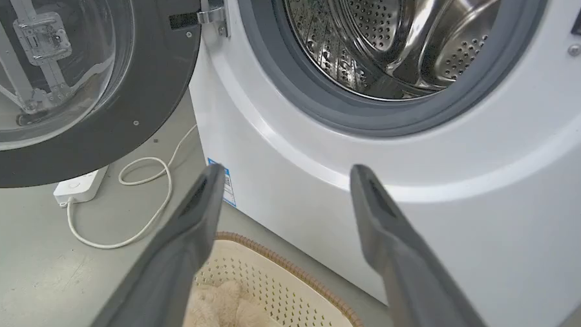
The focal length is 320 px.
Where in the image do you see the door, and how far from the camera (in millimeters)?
(151, 55), 414 millimeters

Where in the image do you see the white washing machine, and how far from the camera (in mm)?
[512,185], 295 mm

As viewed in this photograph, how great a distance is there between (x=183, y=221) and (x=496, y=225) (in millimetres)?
339

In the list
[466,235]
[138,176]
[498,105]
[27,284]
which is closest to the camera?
[498,105]

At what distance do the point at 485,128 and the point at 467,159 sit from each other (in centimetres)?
3.9

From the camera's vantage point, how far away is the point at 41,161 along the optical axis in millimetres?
424

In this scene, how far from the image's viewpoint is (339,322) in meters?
0.403

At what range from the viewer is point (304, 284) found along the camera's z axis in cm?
43.1

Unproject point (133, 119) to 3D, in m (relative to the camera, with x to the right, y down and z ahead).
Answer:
(-0.229, -0.065, 0.451)

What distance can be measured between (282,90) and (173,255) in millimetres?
398

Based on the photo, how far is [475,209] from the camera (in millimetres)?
330

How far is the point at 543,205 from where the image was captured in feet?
0.939

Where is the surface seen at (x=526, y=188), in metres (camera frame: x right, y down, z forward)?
(0.211, 0.022, 0.289)

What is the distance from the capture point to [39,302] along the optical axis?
56.5cm

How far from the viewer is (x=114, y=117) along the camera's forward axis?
17.16 inches

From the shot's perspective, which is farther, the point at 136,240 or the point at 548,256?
the point at 136,240

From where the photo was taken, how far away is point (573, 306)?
315mm

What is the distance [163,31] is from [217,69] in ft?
0.346

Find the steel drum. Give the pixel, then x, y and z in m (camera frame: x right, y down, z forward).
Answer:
(403, 10), at (0.228, -0.310, 0.638)

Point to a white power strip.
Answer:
(79, 187)

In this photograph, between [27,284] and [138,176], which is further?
[138,176]
